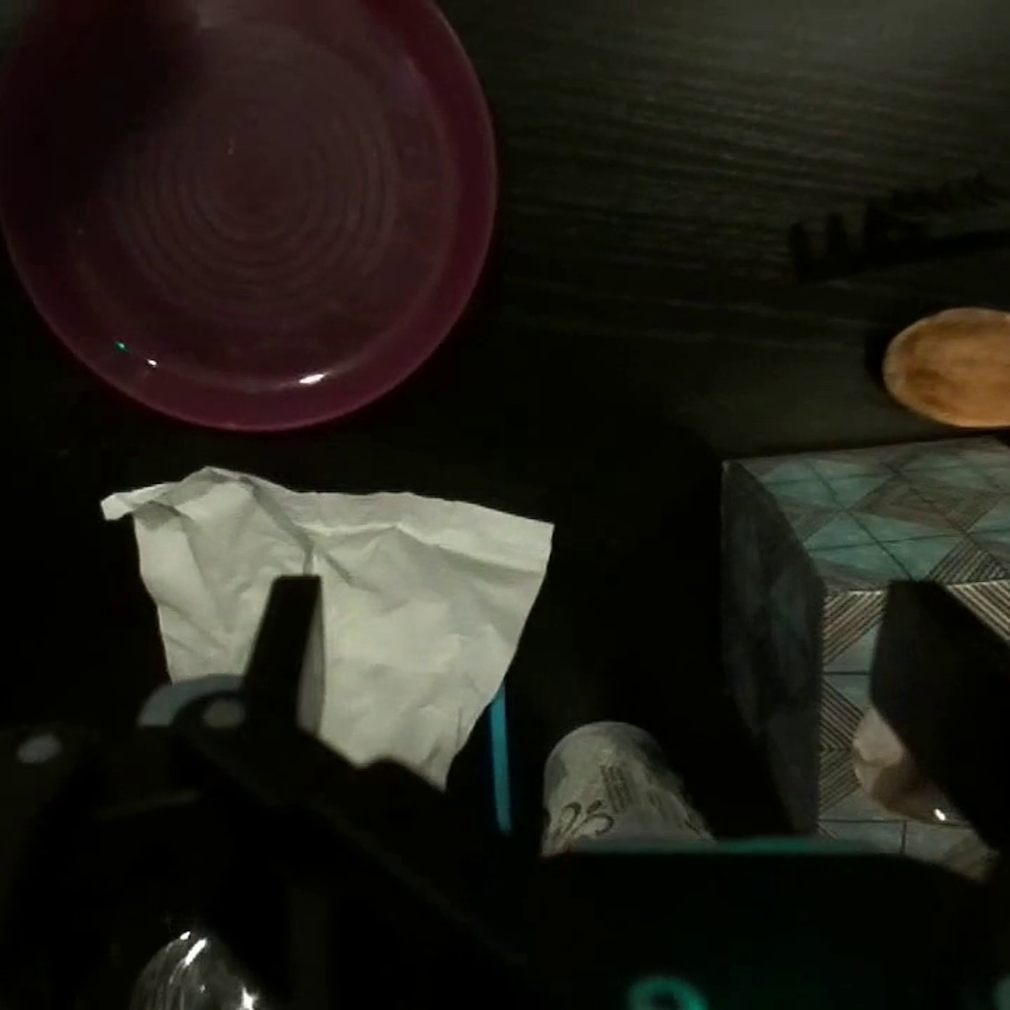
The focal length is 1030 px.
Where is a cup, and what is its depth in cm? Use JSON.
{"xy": [610, 786], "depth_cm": 42.3}
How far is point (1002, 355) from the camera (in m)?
0.401
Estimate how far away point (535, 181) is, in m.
0.397
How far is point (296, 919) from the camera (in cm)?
9.6
